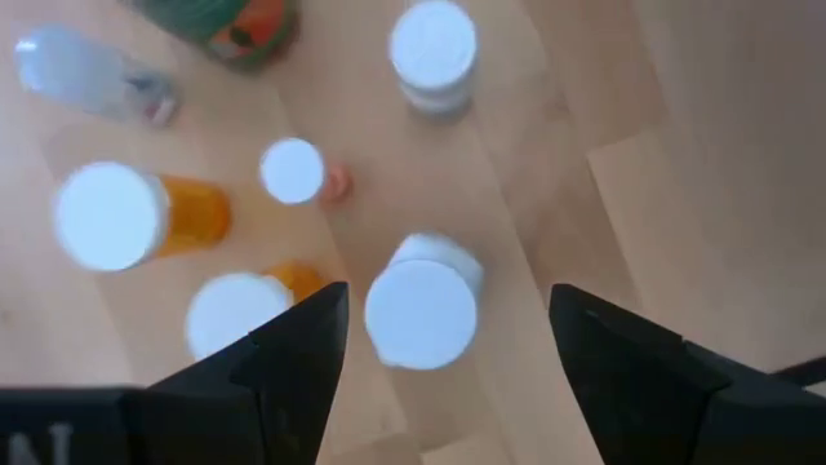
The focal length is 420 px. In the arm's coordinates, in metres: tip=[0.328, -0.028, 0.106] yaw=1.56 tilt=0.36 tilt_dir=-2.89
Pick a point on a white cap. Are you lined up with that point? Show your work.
White cap: pixel (421, 311)
Where the gripper would land: (453, 287)
Error right in the picture ≈ -0.011 m
Error up in the picture ≈ -0.009 m
Picture right, in the arm's axes = (cos(yaw), sin(yaw)) = (cos(1.56), sin(1.56)) = (0.011, 1.000)
Picture up, in the arm's axes = (-sin(yaw), cos(yaw)) = (-1.000, 0.011)
Move = error right × picture right + error up × picture up = -0.011 × (0.011, 1.000) + (-0.009) × (-1.000, 0.011) = (0.009, -0.011) m
New position = tip + move = (0.328, -0.028) + (0.009, -0.011) = (0.337, -0.039) m
Length of the move = √(0.009² + (-0.011)²) = 0.014 m
Lined up (within 0.02 m)? 0.014 < 0.02, so yes
